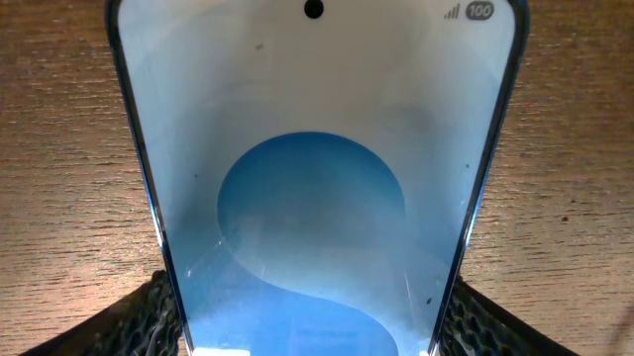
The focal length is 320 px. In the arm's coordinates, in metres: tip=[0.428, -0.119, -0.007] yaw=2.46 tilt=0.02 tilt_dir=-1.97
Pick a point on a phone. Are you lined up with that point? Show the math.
Phone: at (315, 105)
Spot straight below the gripper: (314, 292)
Offset right in the image: about 0.000 m
Offset up in the image: about 0.058 m
Image right, in the arm's axes = (cos(yaw), sin(yaw)) = (cos(2.46), sin(2.46)) = (-0.777, 0.630)
Image up, in the arm's axes = (-sin(yaw), cos(yaw)) = (-0.630, -0.777)
Move = offset right * image right + offset up * image up = 0.000 * (-0.777, 0.630) + 0.058 * (-0.630, -0.777) = (-0.037, -0.045) m
New position = tip + move = (0.428, -0.119) + (-0.037, -0.045) = (0.391, -0.164) m
Length of the move = sqrt((-0.037)^2 + (-0.045)^2) = 0.058 m
Lined up (within 0.02 m)? 0.058 >= 0.02, so no
